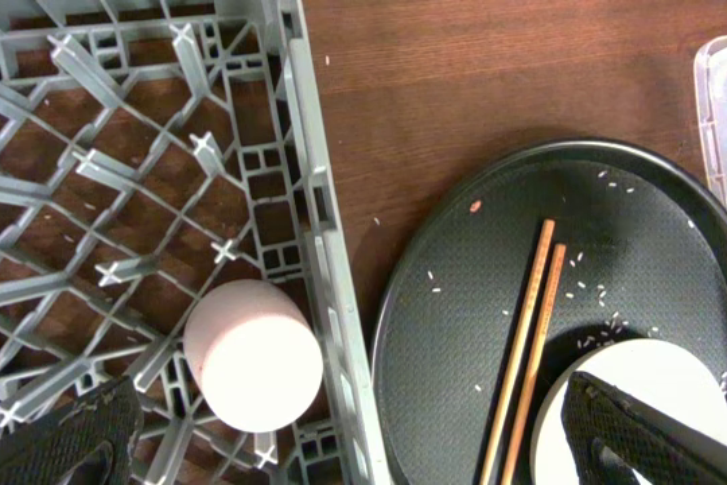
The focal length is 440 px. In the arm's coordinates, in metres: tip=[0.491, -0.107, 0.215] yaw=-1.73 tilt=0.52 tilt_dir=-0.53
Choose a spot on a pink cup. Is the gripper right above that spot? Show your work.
Pink cup: at (253, 353)
Spot straight below the gripper: (300, 316)
Offset right in the image ≈ -0.023 m
Offset up in the image ≈ -0.016 m
Image right, in the arm's axes = (cos(yaw), sin(yaw)) = (cos(-1.73), sin(-1.73)) = (-0.159, -0.987)
Image up, in the arm's axes = (-sin(yaw), cos(yaw)) = (0.987, -0.159)
Move = offset right · image right + offset up · image up = -0.023 · (-0.159, -0.987) + (-0.016) · (0.987, -0.159) = (-0.012, 0.025) m
New position = tip + move = (0.491, -0.107) + (-0.012, 0.025) = (0.479, -0.082) m
Distance to move = √((-0.012)² + 0.025²) = 0.028 m
Lined up (within 0.02 m)? 0.028 ≥ 0.02, so no
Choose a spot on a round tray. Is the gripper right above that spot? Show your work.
Round tray: at (462, 310)
Spot straight below the gripper: (300, 316)
Offset right in the image ≈ 0.131 m
Offset up in the image ≈ -0.010 m
Image right, in the arm's axes = (cos(yaw), sin(yaw)) = (cos(-1.73), sin(-1.73)) = (-0.159, -0.987)
Image up, in the arm's axes = (-sin(yaw), cos(yaw)) = (0.987, -0.159)
Move = offset right · image right + offset up · image up = 0.131 · (-0.159, -0.987) + (-0.010) · (0.987, -0.159) = (-0.031, -0.128) m
New position = tip + move = (0.491, -0.107) + (-0.031, -0.128) = (0.460, -0.235) m
Distance to move = √((-0.031)² + (-0.128)²) = 0.132 m
Lined up (within 0.02 m)? 0.132 ≥ 0.02, so no
